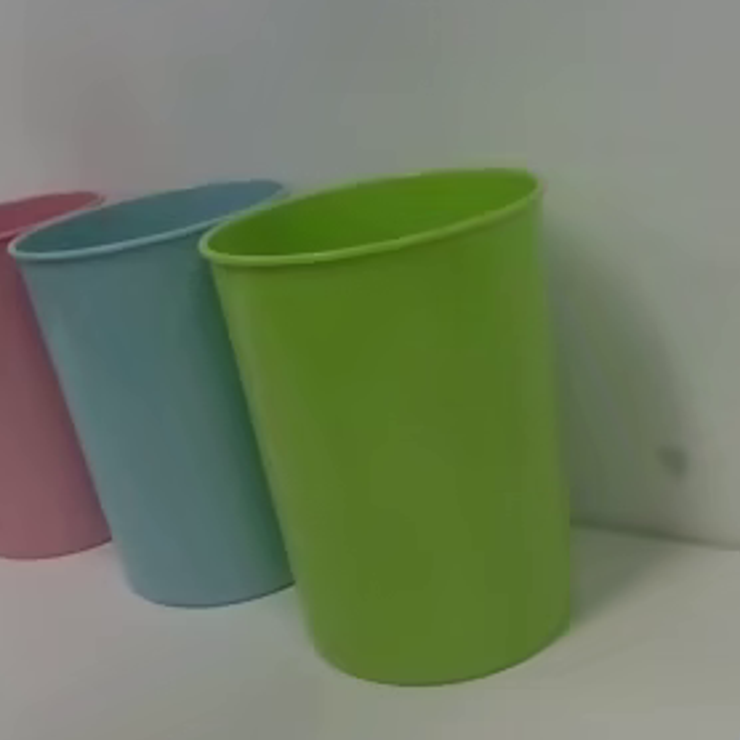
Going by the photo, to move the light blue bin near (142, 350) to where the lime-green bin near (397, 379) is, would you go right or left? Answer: right
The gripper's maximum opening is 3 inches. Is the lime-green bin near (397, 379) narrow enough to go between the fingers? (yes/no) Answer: No.
